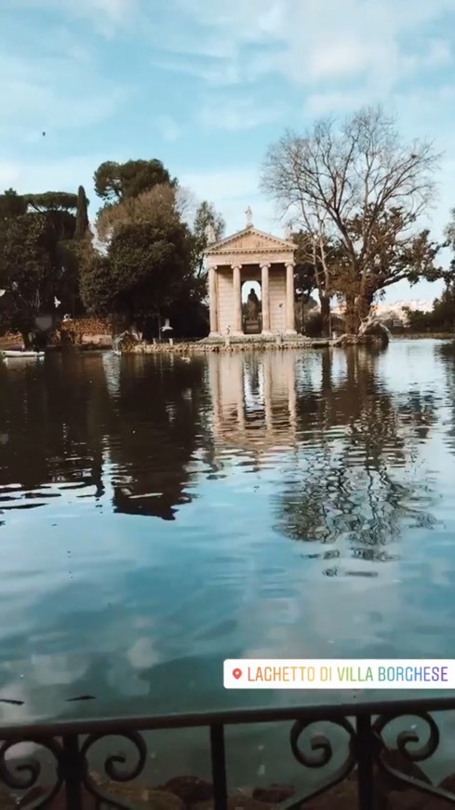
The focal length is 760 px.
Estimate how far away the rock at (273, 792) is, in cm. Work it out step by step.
Endpoints: (252, 793), (293, 794)
True span ≈ 17.0 cm
Span in pixels = √((293 - 252)² + (794 - 793)²) = 41 px
Distance = focal length · true span / span in pixels = 760 · 17.0 / 41 = 315.1 cm
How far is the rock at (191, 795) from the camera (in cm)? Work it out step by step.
Endpoints: (164, 789), (212, 789)
True span ≈ 20.2 cm
Span in pixels = 212 - 164 = 48 px
Distance = focal length · true span / span in pixels = 760 · 20.2 / 48 = 319.8 cm
